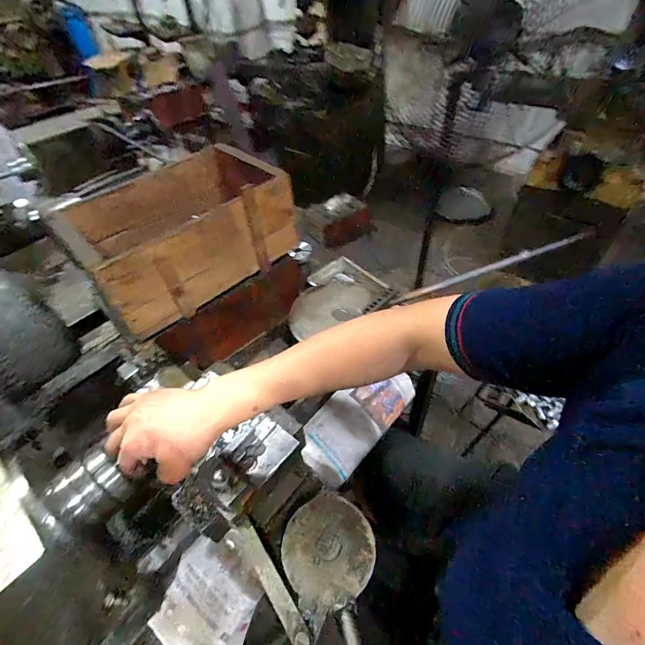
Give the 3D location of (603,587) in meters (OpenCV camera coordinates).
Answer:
(0.144, 0.136, 0.184)

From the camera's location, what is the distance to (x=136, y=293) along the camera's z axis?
55.4 cm

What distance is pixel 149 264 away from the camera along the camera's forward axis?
0.549 m

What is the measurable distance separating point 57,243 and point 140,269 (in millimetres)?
730

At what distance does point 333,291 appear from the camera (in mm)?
705

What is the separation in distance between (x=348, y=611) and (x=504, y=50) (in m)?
0.615

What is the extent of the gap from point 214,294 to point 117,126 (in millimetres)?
982

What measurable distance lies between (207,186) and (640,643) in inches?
32.94

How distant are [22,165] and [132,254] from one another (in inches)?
33.75

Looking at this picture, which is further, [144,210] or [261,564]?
[144,210]

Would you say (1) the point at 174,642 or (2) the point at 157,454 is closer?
(2) the point at 157,454

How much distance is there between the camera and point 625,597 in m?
0.174

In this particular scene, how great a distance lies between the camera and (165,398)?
35.4cm

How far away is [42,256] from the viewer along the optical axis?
1039 mm

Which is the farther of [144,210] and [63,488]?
[144,210]

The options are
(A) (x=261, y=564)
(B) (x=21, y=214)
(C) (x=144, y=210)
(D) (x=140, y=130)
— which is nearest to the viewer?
(A) (x=261, y=564)

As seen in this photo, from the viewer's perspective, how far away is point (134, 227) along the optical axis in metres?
0.731

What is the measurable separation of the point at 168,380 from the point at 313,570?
346 millimetres

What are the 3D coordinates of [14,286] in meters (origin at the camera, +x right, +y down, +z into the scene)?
(-0.501, -0.059, 0.586)

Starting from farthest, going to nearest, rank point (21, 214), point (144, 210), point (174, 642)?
point (21, 214) > point (144, 210) > point (174, 642)

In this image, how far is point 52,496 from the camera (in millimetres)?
363

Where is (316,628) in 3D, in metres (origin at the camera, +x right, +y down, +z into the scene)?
(-0.006, 0.297, 0.350)

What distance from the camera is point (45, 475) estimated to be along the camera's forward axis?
564mm
